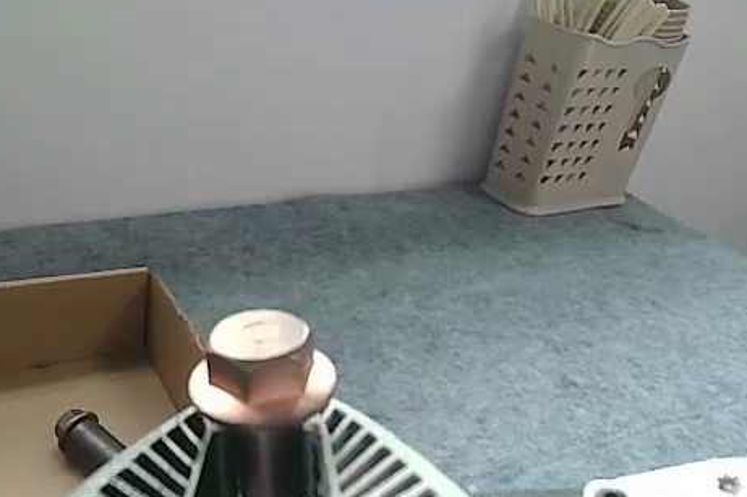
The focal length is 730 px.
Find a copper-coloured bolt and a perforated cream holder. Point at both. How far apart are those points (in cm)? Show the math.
Copper-coloured bolt: pixel (263, 366), depth: about 10.9 cm
Perforated cream holder: pixel (582, 110), depth: about 69.8 cm
Gap across the image: about 33.7 cm
Depth gap = 69.8 - 10.9 = 58.9 cm
Total distance = sqrt(gap across the image^2 + depth gap^2) = sqrt(33.7^2 + 58.9^2) = 67.9 cm
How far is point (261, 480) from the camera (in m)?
0.118
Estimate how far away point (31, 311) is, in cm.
42.9
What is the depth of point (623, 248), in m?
0.710
